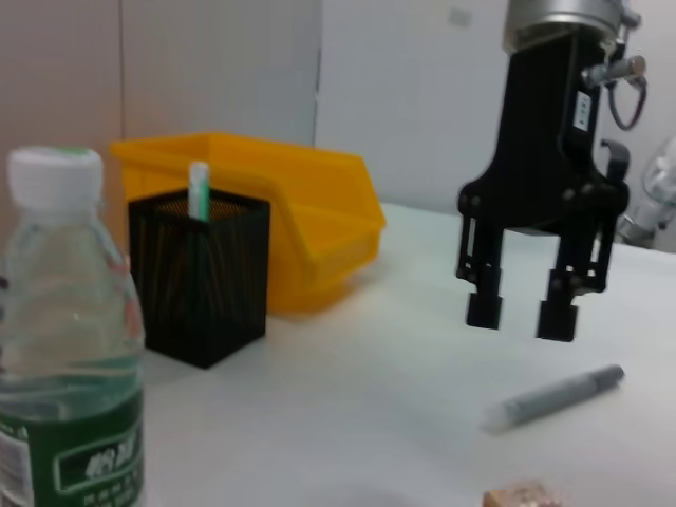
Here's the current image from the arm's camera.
depth of the bottle
No need to be exact. Tell me briefly.
=> Maybe 9 in.
Is the green-and-white stick more than 10 in from where the picture was taken?
=> yes
Locate the pen holder and estimate the distance from the camera (inches).
=> (202, 275), 17 in
